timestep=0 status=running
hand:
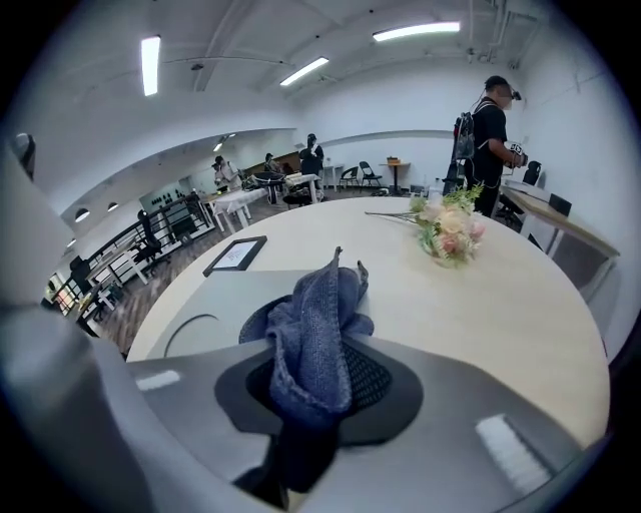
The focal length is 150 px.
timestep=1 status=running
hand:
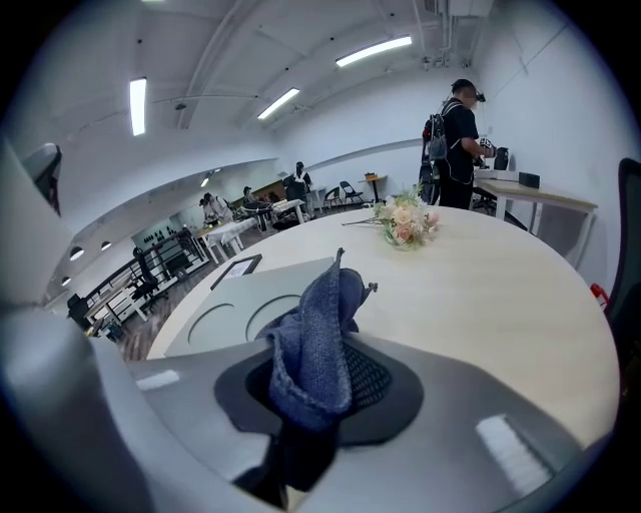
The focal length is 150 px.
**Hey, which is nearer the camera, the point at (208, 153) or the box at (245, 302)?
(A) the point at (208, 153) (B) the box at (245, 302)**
B

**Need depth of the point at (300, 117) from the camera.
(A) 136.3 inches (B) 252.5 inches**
A

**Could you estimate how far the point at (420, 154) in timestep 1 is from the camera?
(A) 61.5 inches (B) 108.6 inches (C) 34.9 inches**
B

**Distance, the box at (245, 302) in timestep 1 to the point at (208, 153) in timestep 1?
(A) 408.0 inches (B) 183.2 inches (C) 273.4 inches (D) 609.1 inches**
B

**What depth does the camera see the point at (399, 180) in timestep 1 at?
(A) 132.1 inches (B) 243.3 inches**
A

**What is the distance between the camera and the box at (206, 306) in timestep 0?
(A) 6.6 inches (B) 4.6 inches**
A

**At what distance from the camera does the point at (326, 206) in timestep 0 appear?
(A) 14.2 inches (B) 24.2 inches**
B

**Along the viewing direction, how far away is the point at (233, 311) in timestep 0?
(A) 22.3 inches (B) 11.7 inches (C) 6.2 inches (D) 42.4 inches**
C

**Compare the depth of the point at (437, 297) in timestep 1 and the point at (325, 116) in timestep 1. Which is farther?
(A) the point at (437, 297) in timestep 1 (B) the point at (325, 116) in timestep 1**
B

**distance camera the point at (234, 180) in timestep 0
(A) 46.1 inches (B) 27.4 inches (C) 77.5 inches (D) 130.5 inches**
D

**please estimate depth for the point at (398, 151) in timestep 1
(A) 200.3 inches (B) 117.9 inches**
B

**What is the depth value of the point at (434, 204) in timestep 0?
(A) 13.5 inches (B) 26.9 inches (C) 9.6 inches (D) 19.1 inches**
C

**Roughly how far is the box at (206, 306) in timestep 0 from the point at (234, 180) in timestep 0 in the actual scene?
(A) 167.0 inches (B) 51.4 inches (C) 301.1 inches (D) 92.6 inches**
A

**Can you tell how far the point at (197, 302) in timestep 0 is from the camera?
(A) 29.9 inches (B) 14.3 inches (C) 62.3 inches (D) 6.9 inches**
D

